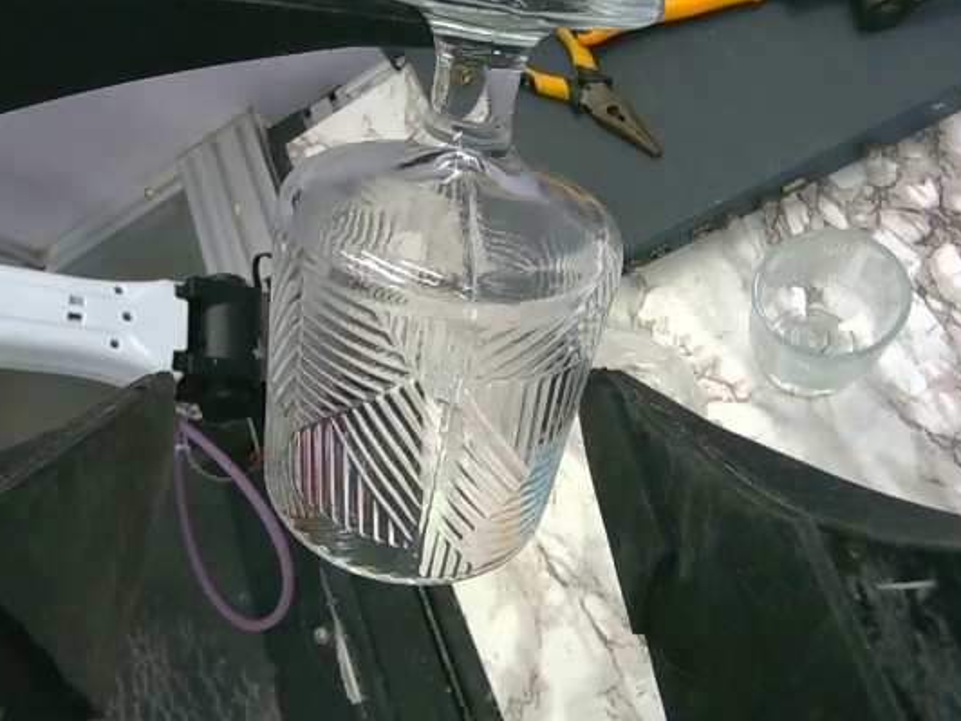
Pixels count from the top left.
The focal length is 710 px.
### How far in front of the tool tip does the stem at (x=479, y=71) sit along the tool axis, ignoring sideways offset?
0.8 in

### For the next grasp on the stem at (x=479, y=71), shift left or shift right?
right

